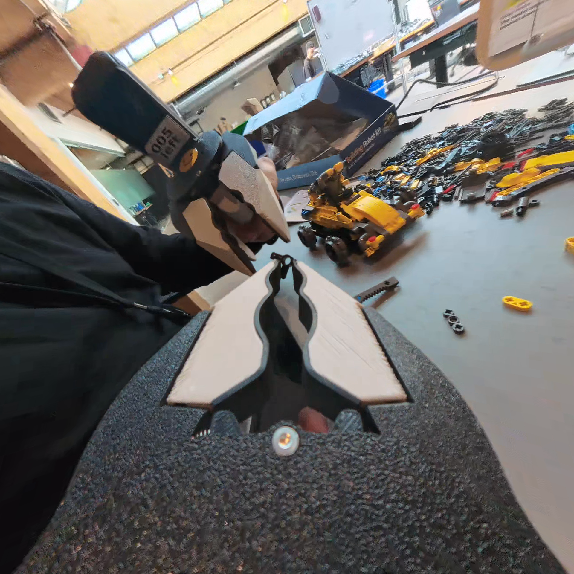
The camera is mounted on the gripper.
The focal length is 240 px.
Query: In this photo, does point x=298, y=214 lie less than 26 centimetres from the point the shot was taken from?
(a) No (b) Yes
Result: (a) No
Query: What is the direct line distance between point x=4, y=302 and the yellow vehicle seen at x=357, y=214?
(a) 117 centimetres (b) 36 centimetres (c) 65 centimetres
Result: (b) 36 centimetres
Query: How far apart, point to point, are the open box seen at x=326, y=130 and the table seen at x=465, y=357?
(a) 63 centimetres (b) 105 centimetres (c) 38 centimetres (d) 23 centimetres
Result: (a) 63 centimetres
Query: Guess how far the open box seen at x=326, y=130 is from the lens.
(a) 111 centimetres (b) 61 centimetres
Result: (b) 61 centimetres
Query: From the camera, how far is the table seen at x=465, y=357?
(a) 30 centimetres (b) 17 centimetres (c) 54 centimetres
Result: (b) 17 centimetres
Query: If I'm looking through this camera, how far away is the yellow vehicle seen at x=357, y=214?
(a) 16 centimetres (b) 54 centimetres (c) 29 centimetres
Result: (c) 29 centimetres
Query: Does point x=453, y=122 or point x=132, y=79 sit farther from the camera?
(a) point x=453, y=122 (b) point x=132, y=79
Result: (a) point x=453, y=122
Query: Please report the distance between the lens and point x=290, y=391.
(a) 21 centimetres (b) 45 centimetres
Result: (a) 21 centimetres
